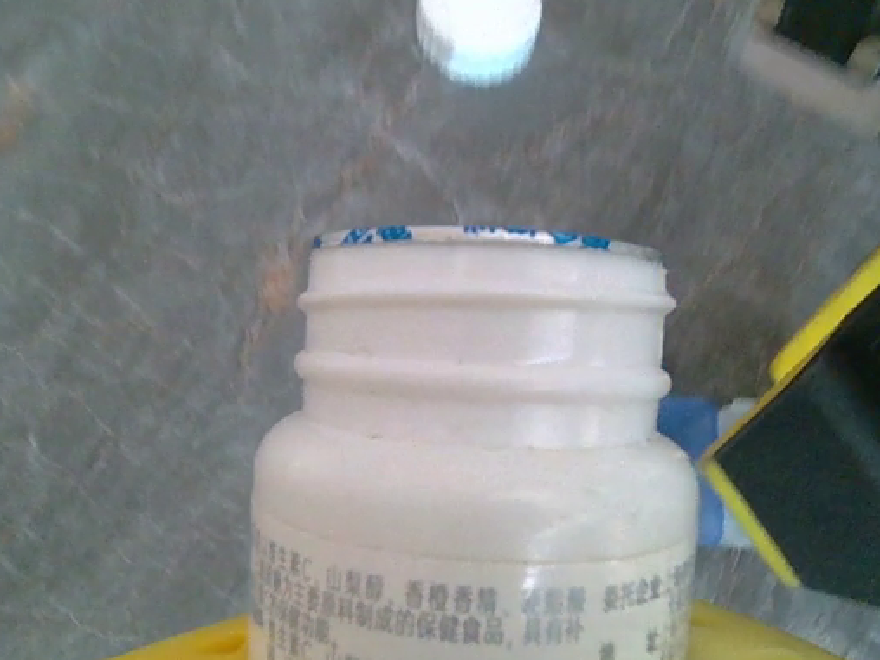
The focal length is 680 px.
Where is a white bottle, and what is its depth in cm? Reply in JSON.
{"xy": [477, 484], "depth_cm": 5.4}
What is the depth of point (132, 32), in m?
0.223
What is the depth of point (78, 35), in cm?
22.1
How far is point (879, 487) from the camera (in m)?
0.121
